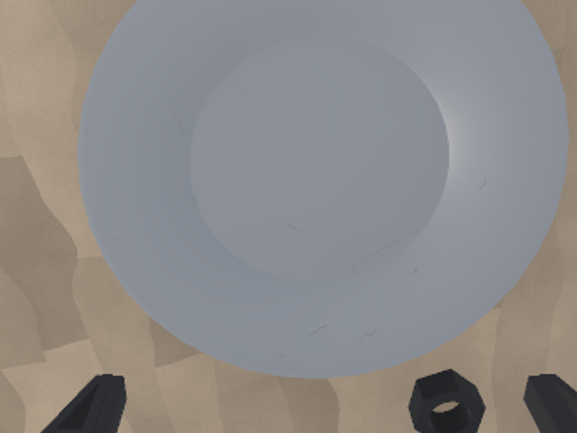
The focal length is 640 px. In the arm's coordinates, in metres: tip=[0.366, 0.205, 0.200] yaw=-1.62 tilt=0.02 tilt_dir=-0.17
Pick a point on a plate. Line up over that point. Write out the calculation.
Plate: pixel (323, 145)
Spot straight below the gripper: (298, 171)
Gap right in the picture ≈ 0.009 m
Gap up in the picture ≈ 0.009 m
Picture right, in the arm's axes = (cos(yaw), sin(yaw)) = (cos(-1.62), sin(-1.62)) = (-0.049, -0.999)
Picture up, in the arm's axes = (-sin(yaw), cos(yaw)) = (0.999, -0.049)
Move = gap right · picture right + gap up · picture up = 0.009 · (-0.049, -0.999) + 0.009 · (0.999, -0.049) = (0.009, -0.009) m
Goal = tip + move = (0.366, 0.205) + (0.009, -0.009) = (0.375, 0.196) m
Length of the move = √(0.009² + (-0.009)²) = 0.013 m
Lined up before the move (within 0.02 m)? 0.013 < 0.02, so yes
